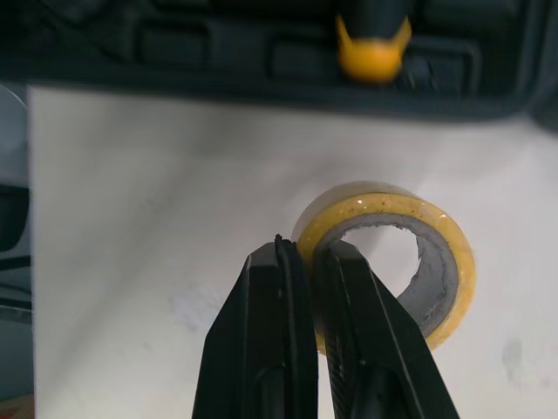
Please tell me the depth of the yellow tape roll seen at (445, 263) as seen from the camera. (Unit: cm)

Looks like 9.0 centimetres.

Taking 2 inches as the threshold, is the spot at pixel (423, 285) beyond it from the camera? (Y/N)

Y.

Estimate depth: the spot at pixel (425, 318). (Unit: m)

Estimated at 0.095 metres.

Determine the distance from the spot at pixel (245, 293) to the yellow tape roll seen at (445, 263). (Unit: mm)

About 55 millimetres, straight-line.

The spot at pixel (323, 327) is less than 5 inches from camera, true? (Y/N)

Y.

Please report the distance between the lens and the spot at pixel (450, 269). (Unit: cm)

Depth: 8.9 centimetres.

